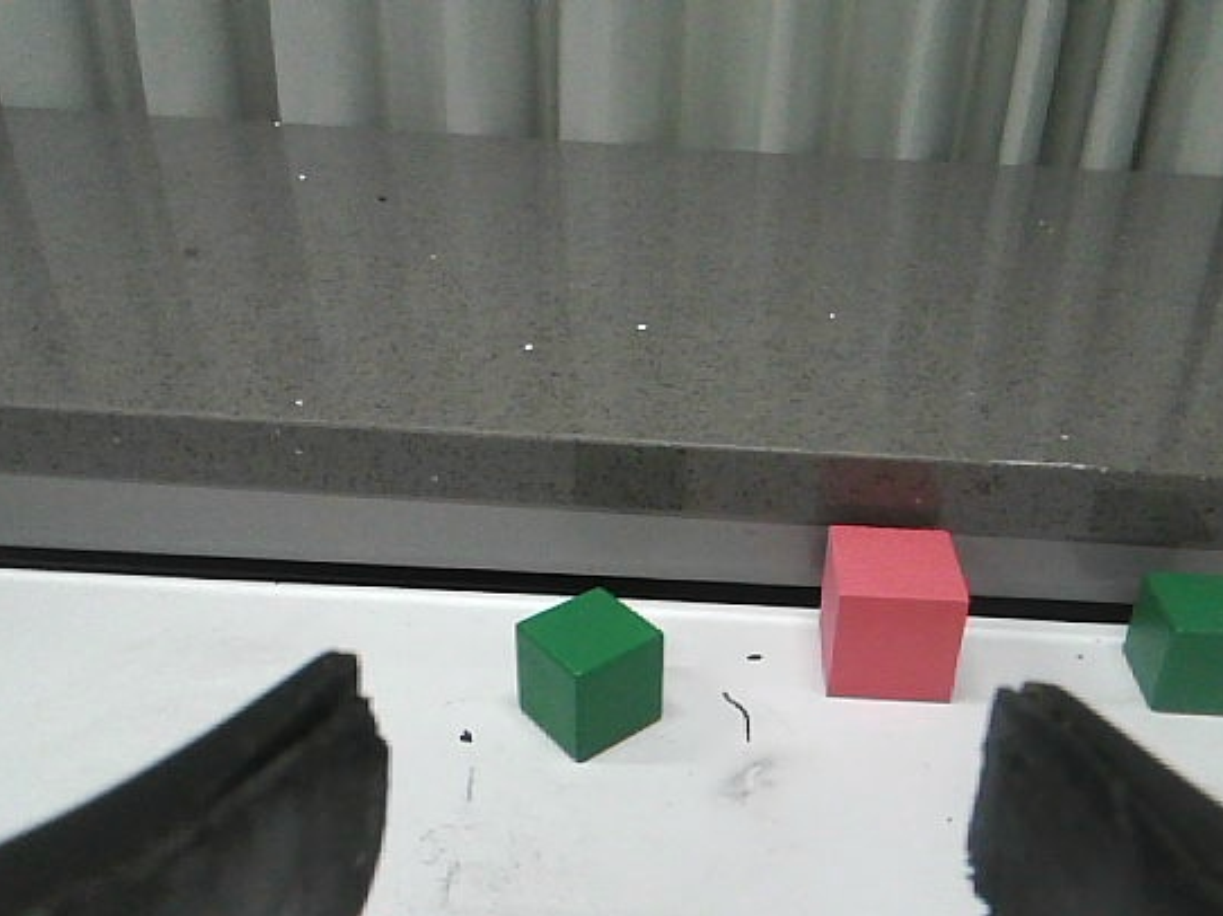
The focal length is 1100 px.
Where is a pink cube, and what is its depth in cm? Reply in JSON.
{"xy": [892, 592], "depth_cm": 49.9}
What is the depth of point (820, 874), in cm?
43.6
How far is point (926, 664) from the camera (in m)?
0.513
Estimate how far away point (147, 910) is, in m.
0.074
